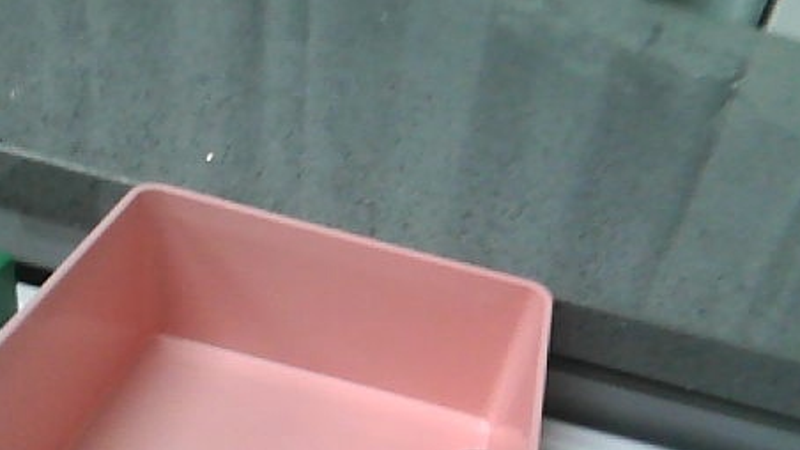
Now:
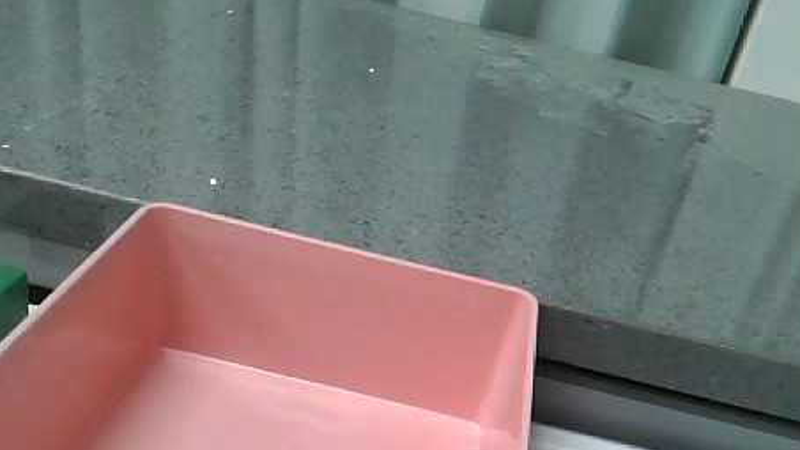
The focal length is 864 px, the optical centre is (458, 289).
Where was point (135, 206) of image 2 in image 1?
[126, 187]
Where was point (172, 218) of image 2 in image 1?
[165, 202]
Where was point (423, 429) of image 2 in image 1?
[428, 427]
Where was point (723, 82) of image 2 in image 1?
[761, 22]
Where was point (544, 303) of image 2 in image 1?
[559, 298]
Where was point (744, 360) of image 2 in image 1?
[769, 363]
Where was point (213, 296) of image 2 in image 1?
[209, 284]
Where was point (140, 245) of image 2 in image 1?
[131, 233]
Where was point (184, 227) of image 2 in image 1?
[178, 211]
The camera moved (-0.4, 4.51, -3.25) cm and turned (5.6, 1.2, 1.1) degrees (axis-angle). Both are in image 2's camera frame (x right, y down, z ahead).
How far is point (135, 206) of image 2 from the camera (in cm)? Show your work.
In image 1: (126, 187)
Lens distortion: small
With the camera's turn undone = (126, 187) rotated by (-5.6, -1.2, -1.1) degrees = (106, 278)
Disparity in y = 278 - 206 = 72 px
Pixels from centre = 278 - 289 = -11 px
Depth = (focal length * move down - pixels from centre * move ahead) / disparity = (864 * 4.51 - (-11) * (-3.25)) / 72 = (3896.64 - 35.75) / 72 = 3860.89 / 72 = 53.6 cm
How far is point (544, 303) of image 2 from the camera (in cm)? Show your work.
In image 1: (559, 298)
Lens distortion: small
With the camera's turn undone = (559, 298) rotated by (-5.6, -1.2, -1.1) degrees = (542, 381)
Disparity in y = 381 - 303 = 78 px
Pixels from centre = 381 - 289 = 92 px
Depth = (focal length * move down - pixels from centre * move ahead) / disparity = (864 * 4.51 - 92 * (-3.25)) / 78 = (3896.64 - (-299)) / 78 = 4195.64 / 78 = 53.8 cm
